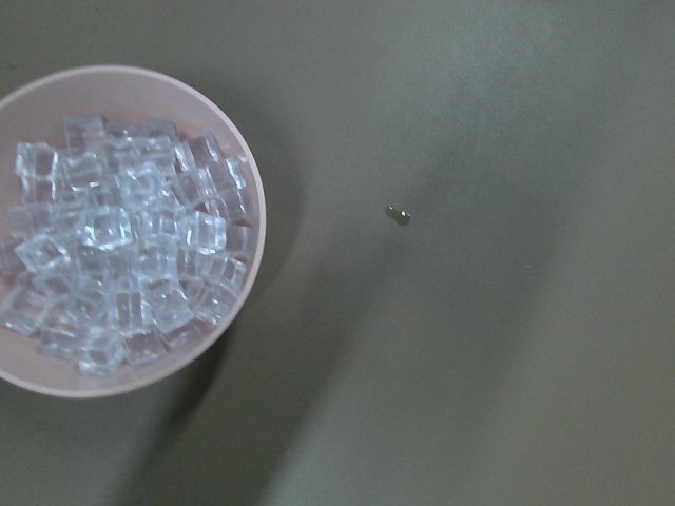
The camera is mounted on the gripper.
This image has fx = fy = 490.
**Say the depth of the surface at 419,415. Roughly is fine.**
0.36m

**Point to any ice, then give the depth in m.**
116,264, 0.31m

